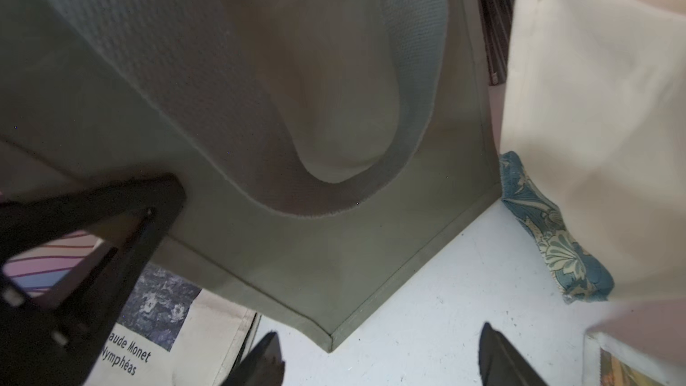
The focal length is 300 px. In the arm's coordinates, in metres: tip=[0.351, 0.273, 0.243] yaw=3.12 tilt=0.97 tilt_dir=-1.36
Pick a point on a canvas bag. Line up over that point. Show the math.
Canvas bag: at (667, 173)
Spot straight below the gripper: (461, 345)
Offset right in the image ≈ 0.107 m
Offset up in the image ≈ 0.059 m
Image right, in the arm's axes = (cos(yaw), sin(yaw)) = (cos(3.12), sin(3.12)) = (-1.000, 0.022)
Image up, in the arm's axes = (-sin(yaw), cos(yaw)) = (-0.022, -1.000)
Move = offset right × image right + offset up × image up = 0.107 × (-1.000, 0.022) + 0.059 × (-0.022, -1.000) = (-0.108, -0.057) m
New position = tip + move = (0.351, 0.273) + (-0.108, -0.057) = (0.243, 0.216) m
Distance to move = √((-0.108)² + (-0.057)²) = 0.122 m
Lined up already (within 0.02 m)? 0.122 ≥ 0.02, so no
